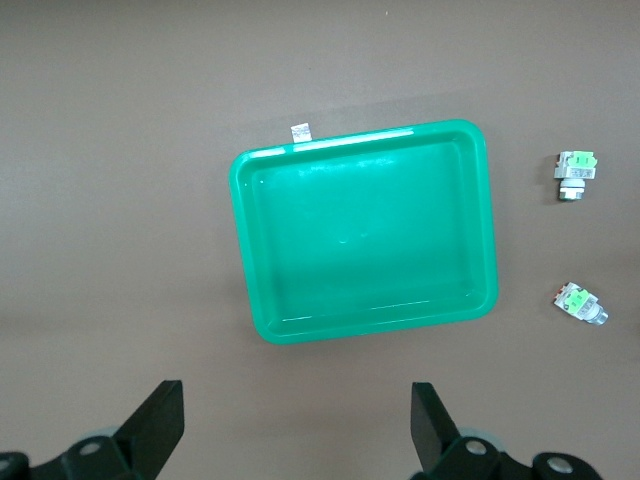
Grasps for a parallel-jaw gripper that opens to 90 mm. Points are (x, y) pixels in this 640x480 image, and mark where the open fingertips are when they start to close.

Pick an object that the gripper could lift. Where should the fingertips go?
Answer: [[569, 322], [594, 289]]

